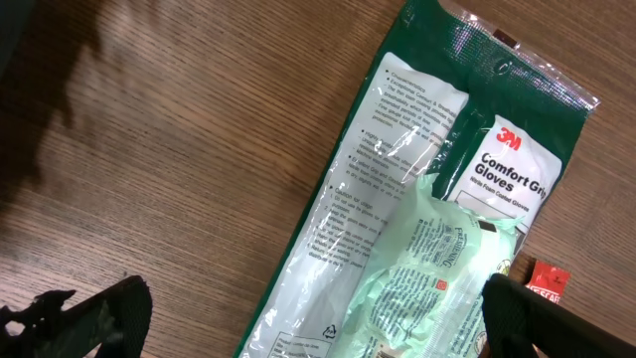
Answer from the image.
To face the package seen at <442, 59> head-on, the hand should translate 6.9cm right and 5.4cm up.
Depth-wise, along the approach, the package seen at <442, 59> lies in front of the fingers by 12.1cm.
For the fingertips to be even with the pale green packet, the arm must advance 5.1cm.
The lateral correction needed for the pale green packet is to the right.
